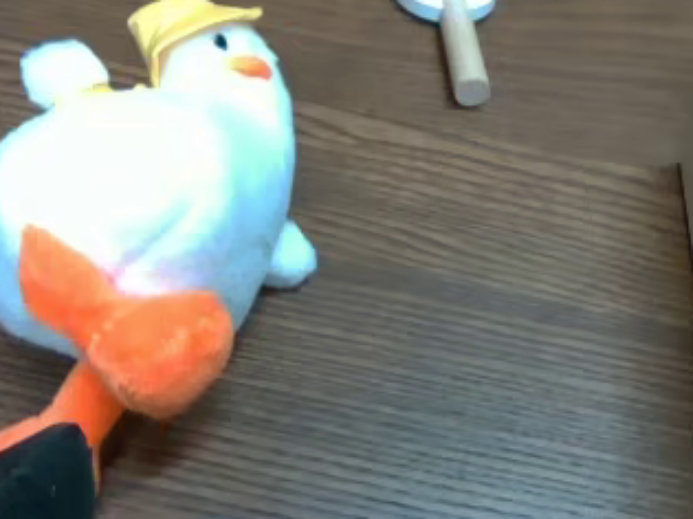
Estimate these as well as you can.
What depth would a depth sensor at the camera report for pixel column 401, row 392? Report lengths in centimeters. No need to be exact. Reply in plain English. Answer: I'd estimate 23 centimetres.
In this image, is pixel column 372, row 166 over 50 centimetres away from the camera? Answer: No
How long would a straight line from pixel column 454, row 42 to pixel column 372, row 166 be? Report lengths in centimeters. No need to be exact. Reply in plain English. Answer: About 7 centimetres apart.
Roughly how far is pixel column 401, row 392 from pixel column 432, row 240 in the actual scene? Report lengths in centimeters. No need to be exact. Reply in plain English. Answer: Somewhere around 6 centimetres.
For this image, is the camera closer to pixel column 432, row 240 or not, when compared with pixel column 381, row 509? Answer: No
Which is more close to camera, pixel column 566, row 1 or pixel column 194, row 192? Reply in plain English. Answer: Looks like pixel column 194, row 192.
Does pixel column 454, row 42 lie beyond 10 centimetres of the camera? Answer: Yes
What is the direct line distance between pixel column 566, row 1 and pixel column 194, row 192? Report lengths in centimeters. No need to be exact. Reply in plain English. Answer: approx 25 centimetres
